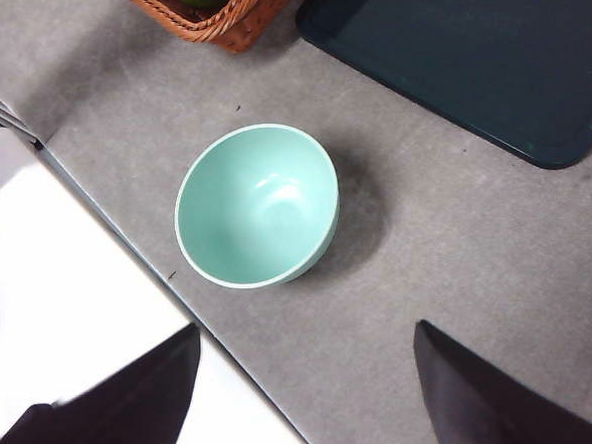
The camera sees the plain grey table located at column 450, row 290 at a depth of 30.2 cm.
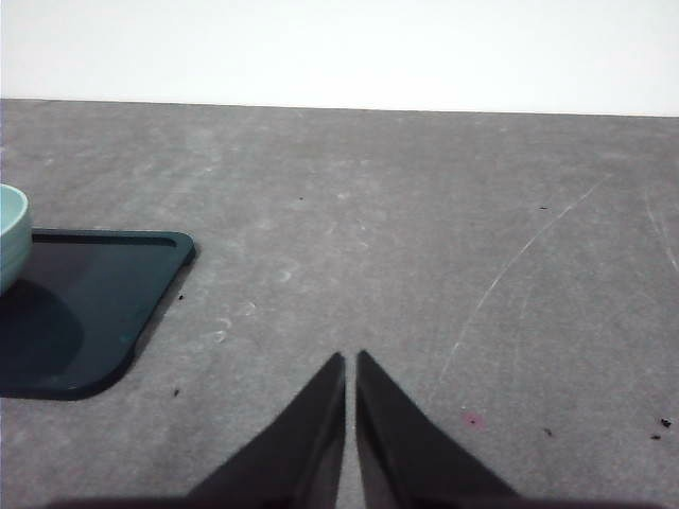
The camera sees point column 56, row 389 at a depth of 25.4 cm.
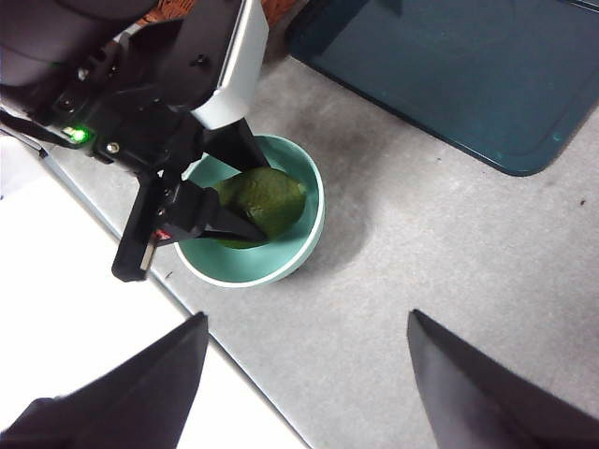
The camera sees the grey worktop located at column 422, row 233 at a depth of 32.1 cm.
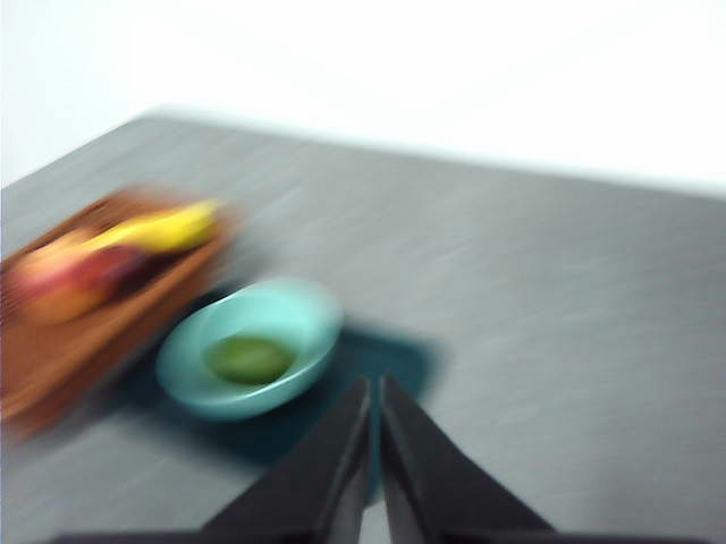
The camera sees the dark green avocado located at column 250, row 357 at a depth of 40.9 cm.
